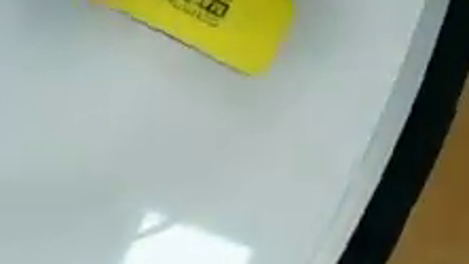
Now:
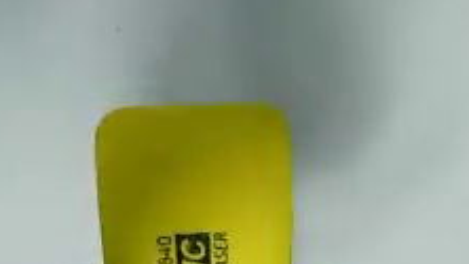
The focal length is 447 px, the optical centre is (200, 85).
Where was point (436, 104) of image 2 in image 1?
[117, 156]
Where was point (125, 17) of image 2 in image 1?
out of view
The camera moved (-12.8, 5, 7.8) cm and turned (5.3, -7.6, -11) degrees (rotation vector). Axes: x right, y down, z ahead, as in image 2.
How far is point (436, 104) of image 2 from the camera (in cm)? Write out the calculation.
Match in image 1: (117, 156)
Lens distortion: too large to triangulate
Depth by eye: about 17.8 cm
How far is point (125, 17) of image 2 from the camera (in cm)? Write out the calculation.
Match in image 1: out of view, so can't triangulate
Depth by eye: about 19.2 cm
